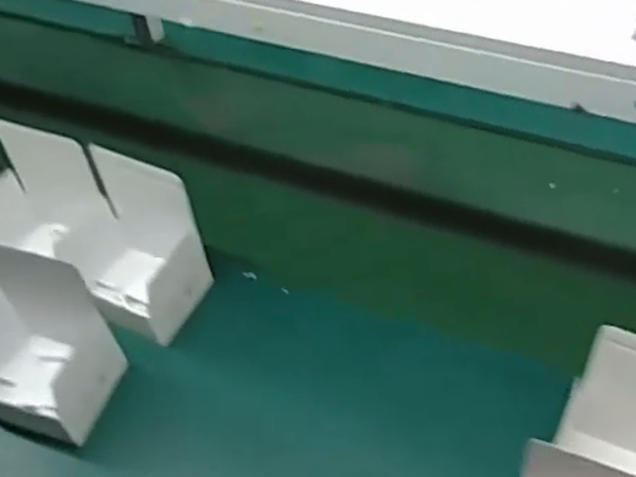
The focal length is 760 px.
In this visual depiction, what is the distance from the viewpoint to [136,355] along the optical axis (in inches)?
38.67

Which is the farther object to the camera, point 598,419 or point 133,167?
point 133,167

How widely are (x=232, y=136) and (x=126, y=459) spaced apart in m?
0.641

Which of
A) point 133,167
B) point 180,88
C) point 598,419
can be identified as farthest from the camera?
point 180,88

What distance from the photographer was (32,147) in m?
1.084

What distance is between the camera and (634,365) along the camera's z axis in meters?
0.740

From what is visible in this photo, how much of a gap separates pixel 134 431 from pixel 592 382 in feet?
1.757

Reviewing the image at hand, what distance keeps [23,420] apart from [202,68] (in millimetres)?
739

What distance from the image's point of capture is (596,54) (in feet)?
1.993

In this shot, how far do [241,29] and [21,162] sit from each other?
0.476m

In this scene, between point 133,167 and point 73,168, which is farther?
point 73,168

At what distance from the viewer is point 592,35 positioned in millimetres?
617

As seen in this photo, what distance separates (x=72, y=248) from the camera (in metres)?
1.002

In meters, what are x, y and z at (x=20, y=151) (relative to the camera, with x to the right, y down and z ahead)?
(-0.414, -0.123, 1.079)

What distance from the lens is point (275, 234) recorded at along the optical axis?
41.98 inches

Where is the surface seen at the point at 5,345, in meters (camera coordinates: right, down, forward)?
(-0.385, 0.131, 0.969)

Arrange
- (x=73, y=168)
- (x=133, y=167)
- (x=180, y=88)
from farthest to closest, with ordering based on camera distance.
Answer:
1. (x=180, y=88)
2. (x=73, y=168)
3. (x=133, y=167)

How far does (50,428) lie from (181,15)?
513 mm

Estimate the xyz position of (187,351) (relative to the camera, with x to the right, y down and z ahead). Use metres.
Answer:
(-0.165, 0.143, 0.987)

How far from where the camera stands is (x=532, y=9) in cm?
65.0

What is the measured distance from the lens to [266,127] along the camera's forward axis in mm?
1379

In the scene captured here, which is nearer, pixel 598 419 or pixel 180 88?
pixel 598 419

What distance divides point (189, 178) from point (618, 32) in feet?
2.098
